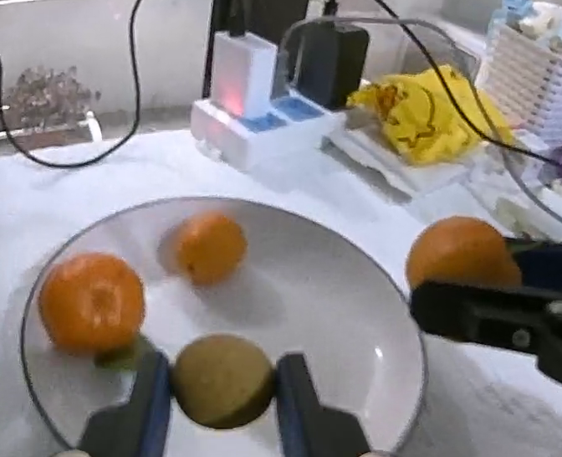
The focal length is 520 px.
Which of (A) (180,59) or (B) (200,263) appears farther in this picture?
(A) (180,59)

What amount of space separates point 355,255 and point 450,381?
0.083 metres

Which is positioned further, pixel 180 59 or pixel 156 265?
pixel 180 59

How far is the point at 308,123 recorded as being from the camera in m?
0.389

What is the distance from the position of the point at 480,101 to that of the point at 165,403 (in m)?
0.385

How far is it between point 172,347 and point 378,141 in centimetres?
24.3

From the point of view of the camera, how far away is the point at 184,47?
1.856m

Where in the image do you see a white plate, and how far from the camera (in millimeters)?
(332, 288), 265 millimeters

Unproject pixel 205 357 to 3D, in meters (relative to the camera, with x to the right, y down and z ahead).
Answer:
(-0.017, 0.030, 0.114)

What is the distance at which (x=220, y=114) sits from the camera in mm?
373

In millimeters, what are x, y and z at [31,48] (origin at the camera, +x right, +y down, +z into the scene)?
(-836, -624, 1528)

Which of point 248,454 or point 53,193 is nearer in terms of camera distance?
point 248,454

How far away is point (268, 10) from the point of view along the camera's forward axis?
43.6cm

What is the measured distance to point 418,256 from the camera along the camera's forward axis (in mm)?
167

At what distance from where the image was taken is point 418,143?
1.214ft

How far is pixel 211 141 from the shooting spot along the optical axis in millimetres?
379

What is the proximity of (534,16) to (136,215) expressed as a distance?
1.326 ft

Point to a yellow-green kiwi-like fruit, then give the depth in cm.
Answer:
(223,382), 11.1 cm

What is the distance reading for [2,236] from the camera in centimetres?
26.3
